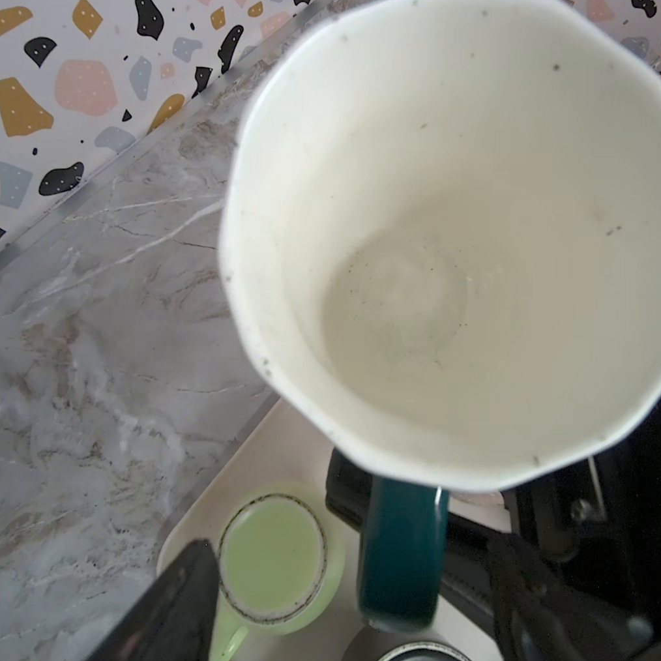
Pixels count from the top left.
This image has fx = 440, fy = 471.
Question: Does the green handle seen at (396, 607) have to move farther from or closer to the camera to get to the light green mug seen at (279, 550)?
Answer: Farther.

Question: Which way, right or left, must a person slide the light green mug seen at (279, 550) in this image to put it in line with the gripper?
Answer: Right.

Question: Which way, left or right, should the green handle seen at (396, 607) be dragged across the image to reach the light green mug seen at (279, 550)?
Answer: Left.

